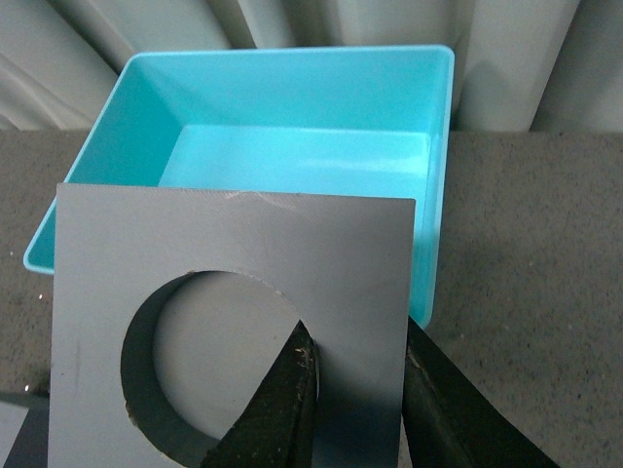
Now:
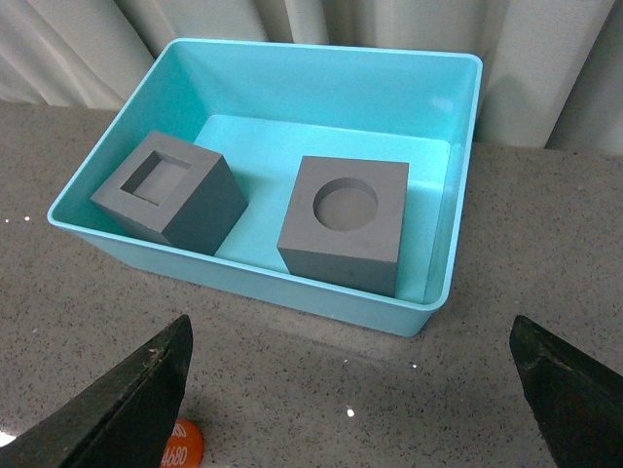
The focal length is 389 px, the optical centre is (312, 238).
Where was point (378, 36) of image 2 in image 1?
[344, 32]
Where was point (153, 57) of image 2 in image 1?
[116, 73]
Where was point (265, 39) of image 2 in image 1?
[227, 44]
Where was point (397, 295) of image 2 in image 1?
hidden
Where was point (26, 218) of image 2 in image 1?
[11, 253]
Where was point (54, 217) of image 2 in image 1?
[30, 261]
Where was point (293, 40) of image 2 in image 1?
[254, 42]
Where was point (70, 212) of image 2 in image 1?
[47, 252]
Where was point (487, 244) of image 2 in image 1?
[475, 240]
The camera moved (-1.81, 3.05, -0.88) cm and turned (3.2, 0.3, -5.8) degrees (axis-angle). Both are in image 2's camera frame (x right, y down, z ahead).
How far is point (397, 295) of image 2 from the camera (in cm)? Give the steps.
Same point in image 1: hidden, so can't triangulate
Estimated depth ≈ 34.1 cm
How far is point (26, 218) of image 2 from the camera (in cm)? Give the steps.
Same point in image 1: (11, 253)
Lens distortion: small
With the camera's turn undone = (11, 253) rotated by (-3.2, -0.3, 5.8) degrees = (6, 244)
Parallax in y = 244 − 218 = 26 px
Pixels from centre = 244 − 238 = 6 px
Depth = (focal length × move down − pixels from centre × move ahead) ÷ parallax = (389 × 3.05 − 6 × (-0.88)) ÷ 26 = (1186.45 − (-5.28)) ÷ 26 = 1191.73 ÷ 26 = 45.8 cm
